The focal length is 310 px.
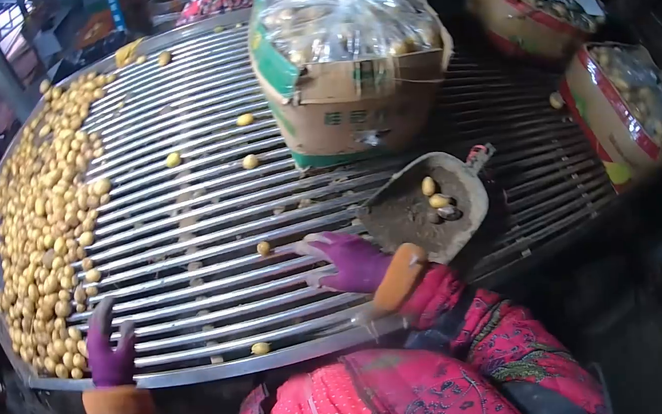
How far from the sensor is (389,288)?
376mm

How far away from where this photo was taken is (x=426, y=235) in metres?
0.577

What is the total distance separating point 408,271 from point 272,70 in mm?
365

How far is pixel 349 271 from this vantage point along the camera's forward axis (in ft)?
1.341

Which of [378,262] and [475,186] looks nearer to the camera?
[378,262]

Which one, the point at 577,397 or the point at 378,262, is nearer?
the point at 577,397

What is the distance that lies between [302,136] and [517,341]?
0.457 meters

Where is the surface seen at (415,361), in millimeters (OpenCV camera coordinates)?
(78, 152, 265)

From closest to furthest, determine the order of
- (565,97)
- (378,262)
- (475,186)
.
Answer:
(378,262), (475,186), (565,97)

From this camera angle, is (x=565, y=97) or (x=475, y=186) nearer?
(x=475, y=186)

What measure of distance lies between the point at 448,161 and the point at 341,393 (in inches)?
18.64

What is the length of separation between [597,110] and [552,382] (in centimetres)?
80.2

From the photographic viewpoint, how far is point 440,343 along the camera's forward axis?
1.237 feet

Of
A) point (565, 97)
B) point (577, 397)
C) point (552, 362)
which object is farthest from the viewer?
point (565, 97)

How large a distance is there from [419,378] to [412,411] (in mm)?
41

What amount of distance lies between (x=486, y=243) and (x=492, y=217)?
5.9 cm

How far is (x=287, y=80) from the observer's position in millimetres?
439

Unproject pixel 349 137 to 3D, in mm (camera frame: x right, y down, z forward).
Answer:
(32, -124, 539)

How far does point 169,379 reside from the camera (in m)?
0.427

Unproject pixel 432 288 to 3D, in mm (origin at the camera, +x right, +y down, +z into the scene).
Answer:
(129, 105, 369)

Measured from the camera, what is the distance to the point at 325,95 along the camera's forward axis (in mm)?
452

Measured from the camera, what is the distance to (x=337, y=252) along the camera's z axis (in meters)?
0.420

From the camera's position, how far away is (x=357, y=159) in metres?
0.659
